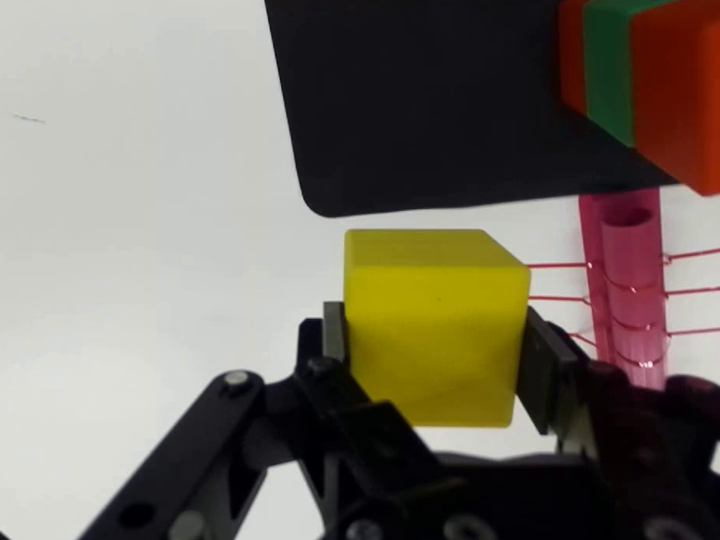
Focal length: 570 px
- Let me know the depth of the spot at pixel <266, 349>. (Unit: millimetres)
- Approximately 415 mm.
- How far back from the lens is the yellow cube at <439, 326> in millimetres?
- I'd estimate 157 mm.
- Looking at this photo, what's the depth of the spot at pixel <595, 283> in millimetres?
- About 366 mm from the camera.
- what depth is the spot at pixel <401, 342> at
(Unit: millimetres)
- About 159 mm from the camera.
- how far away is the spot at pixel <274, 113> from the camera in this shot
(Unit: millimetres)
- Maybe 330 mm.
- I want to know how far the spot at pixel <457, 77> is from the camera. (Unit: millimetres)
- The camera is 311 mm from the spot at pixel <457, 77>.
